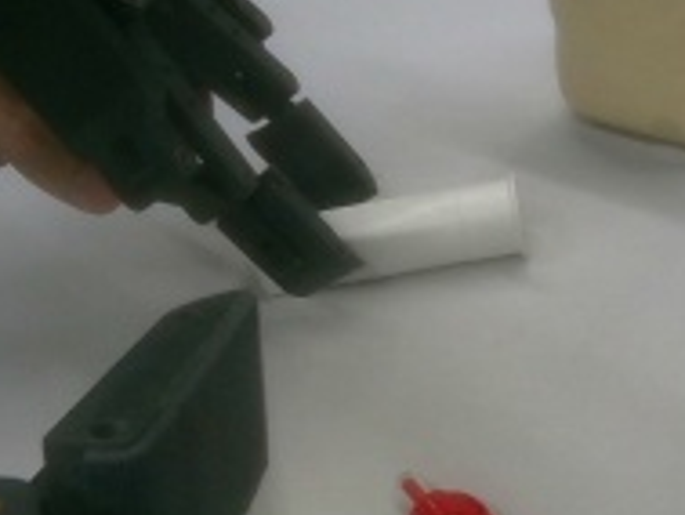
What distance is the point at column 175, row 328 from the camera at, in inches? 3.5 in
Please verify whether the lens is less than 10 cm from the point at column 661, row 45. no
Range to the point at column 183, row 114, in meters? 0.209 m
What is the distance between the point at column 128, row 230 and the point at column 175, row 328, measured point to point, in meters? 0.245 m
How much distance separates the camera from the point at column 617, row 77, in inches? 10.7 in
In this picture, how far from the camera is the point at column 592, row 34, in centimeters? 26.7 cm
